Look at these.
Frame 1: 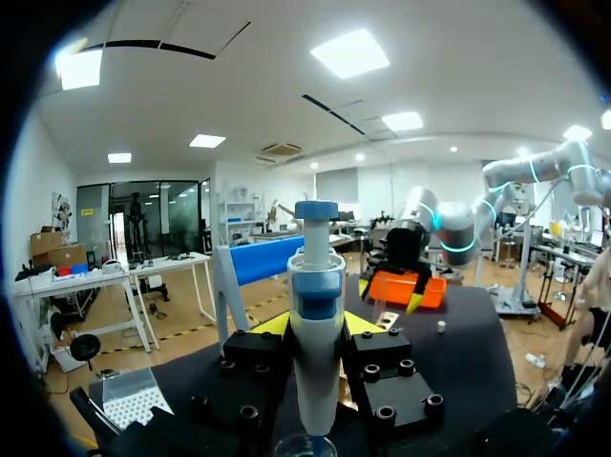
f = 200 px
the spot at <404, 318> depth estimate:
1.8 ft
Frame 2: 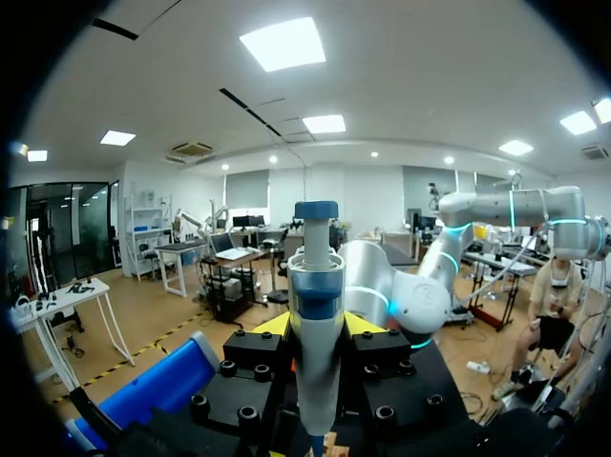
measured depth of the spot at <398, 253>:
7.0 ft
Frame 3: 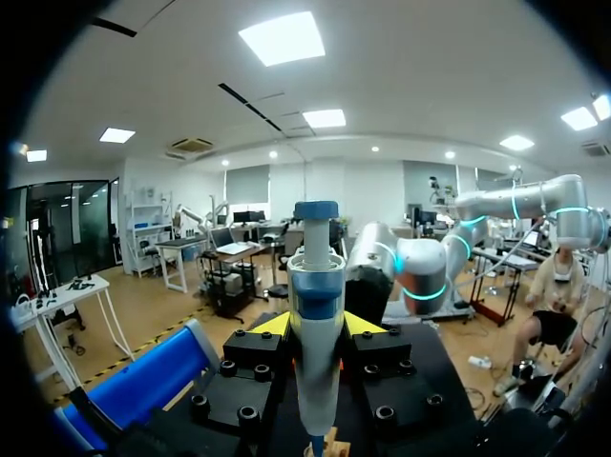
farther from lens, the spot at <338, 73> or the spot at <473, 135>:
the spot at <473, 135>
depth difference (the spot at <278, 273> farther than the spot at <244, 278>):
2.7 ft
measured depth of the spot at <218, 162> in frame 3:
15.1 ft
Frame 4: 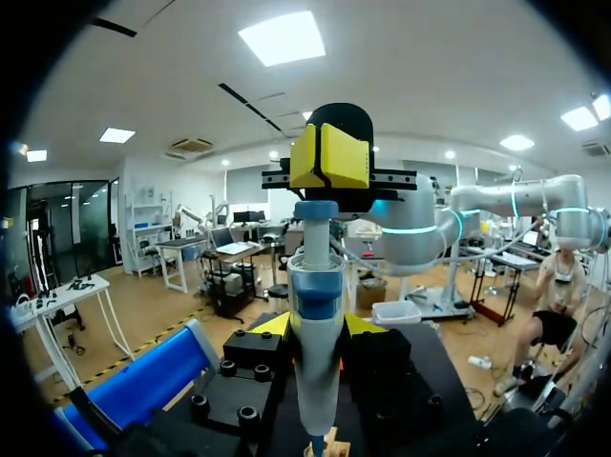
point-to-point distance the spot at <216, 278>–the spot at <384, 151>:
14.0 ft
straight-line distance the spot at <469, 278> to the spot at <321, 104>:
12.5 ft
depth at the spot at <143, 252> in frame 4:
9.9 ft
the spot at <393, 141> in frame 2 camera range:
10.8 ft
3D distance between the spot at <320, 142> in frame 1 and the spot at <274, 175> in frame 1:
7.2 ft
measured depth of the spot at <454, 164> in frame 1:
13.4 ft
